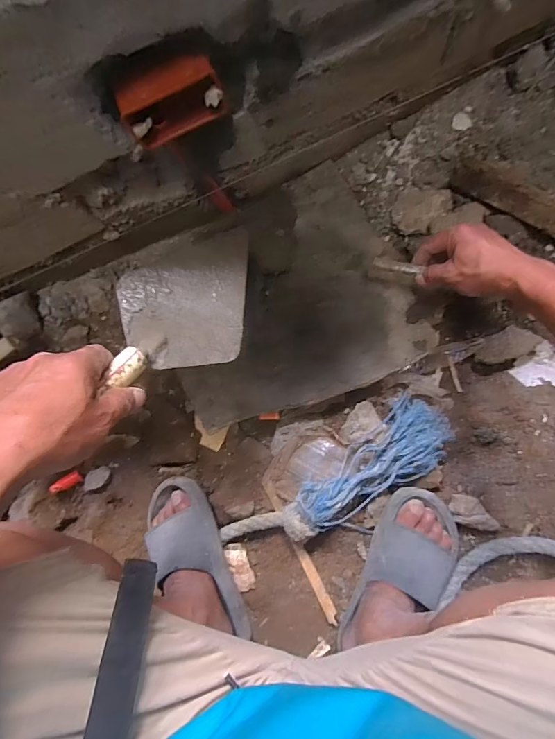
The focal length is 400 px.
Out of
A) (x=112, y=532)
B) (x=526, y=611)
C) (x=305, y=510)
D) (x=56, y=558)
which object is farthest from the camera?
(x=112, y=532)

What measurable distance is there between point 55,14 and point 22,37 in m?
0.04

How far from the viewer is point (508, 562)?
1.936 ft

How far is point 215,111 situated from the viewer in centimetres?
44.4

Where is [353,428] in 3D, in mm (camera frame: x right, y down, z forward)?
(124, 96, 646)

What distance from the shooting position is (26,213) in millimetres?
492

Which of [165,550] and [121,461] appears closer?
[165,550]

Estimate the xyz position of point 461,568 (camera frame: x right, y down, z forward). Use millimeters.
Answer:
(274, 297, 591)

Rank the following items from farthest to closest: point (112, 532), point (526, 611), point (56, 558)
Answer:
point (112, 532), point (56, 558), point (526, 611)

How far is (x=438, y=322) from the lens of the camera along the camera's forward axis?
64.0 centimetres

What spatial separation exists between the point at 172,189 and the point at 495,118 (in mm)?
501

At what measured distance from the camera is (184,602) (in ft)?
1.81

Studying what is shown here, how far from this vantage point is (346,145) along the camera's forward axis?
0.63 m

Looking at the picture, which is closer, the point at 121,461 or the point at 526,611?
the point at 526,611

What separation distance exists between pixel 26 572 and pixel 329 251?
558 mm

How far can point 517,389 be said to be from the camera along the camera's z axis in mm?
632

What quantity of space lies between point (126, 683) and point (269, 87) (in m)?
0.60

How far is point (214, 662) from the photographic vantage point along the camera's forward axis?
1.281 ft

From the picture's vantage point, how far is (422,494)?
0.60m

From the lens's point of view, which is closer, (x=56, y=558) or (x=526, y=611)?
(x=526, y=611)

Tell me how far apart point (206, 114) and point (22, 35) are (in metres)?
0.18

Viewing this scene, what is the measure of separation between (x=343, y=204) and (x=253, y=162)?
16.2 centimetres

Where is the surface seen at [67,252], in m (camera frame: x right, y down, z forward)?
(-0.325, -0.181, 0.615)
